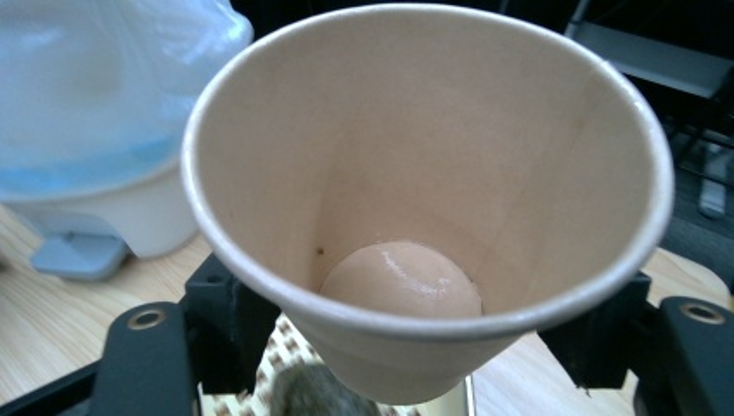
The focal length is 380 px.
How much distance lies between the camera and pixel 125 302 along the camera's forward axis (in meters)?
0.325

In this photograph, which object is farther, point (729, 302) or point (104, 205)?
point (729, 302)

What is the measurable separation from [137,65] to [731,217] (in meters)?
1.961

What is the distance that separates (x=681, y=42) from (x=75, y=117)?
2.054 meters

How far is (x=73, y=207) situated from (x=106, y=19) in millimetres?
151

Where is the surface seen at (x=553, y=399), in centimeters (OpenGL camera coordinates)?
(14.1, -14.5, -28.2)

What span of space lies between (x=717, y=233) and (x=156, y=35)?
1838 mm

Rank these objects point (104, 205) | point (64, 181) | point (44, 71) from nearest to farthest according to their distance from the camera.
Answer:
1. point (44, 71)
2. point (64, 181)
3. point (104, 205)

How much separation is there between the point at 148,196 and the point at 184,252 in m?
0.081

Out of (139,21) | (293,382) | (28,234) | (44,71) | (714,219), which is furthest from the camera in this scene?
(714,219)

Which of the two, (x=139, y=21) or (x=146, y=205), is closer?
(x=139, y=21)

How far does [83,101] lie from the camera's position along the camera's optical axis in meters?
0.230

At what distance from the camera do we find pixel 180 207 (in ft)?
1.104

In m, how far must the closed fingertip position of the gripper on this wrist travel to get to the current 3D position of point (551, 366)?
0.263

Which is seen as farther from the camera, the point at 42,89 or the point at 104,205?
the point at 104,205

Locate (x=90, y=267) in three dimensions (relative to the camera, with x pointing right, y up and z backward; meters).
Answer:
(-0.229, -0.050, -0.310)

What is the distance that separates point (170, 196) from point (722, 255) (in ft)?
5.694

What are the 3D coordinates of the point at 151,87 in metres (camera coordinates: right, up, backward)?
(-0.145, 0.081, -0.252)

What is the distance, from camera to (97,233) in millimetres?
331

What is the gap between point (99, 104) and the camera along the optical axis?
0.775 feet

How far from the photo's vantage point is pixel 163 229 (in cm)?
33.6

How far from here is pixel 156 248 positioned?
34.7cm

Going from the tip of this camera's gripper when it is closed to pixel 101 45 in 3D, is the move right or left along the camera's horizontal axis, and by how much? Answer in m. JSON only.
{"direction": "left", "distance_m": 0.166}

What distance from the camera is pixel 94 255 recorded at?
31.9cm

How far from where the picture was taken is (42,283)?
0.333 meters

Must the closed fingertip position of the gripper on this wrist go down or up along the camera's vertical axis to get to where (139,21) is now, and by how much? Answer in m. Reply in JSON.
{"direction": "up", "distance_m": 0.122}

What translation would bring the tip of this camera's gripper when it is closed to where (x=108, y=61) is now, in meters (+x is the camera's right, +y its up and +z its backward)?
(-0.166, 0.095, -0.115)
